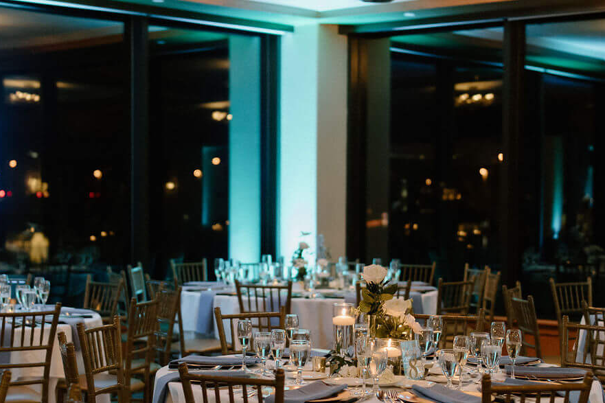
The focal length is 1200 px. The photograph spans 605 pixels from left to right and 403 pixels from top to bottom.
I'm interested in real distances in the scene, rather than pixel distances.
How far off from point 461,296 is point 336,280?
115 cm

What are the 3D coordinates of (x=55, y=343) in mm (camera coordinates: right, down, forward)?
(-1569, 906, 7606)

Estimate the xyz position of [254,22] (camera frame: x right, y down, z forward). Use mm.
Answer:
(-496, -1839, 12467)

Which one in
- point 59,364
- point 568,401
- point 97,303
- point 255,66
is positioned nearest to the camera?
point 568,401

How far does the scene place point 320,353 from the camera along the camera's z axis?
5940 mm

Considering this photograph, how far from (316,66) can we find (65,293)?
3.62 metres

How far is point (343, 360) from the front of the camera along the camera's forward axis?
545 cm

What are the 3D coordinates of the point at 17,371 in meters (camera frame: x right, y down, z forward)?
(-1.79, 1.07, 7.50)

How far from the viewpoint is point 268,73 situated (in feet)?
42.2

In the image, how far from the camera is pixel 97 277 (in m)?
11.4

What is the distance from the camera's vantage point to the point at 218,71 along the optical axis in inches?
496

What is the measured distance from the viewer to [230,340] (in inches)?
341

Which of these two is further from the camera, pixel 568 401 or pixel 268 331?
pixel 268 331

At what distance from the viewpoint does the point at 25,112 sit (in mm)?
10972

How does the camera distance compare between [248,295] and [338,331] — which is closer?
[338,331]

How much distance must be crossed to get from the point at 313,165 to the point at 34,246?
321 cm

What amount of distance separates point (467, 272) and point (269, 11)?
3330 mm

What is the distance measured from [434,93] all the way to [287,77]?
5.19ft

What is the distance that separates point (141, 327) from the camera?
25.0 feet

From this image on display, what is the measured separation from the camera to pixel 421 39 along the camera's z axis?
1277cm

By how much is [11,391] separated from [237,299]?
121 inches

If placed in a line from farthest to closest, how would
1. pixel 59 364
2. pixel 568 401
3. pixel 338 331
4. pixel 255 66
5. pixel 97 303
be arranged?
pixel 255 66 > pixel 97 303 > pixel 59 364 > pixel 338 331 > pixel 568 401

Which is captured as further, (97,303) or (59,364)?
(97,303)
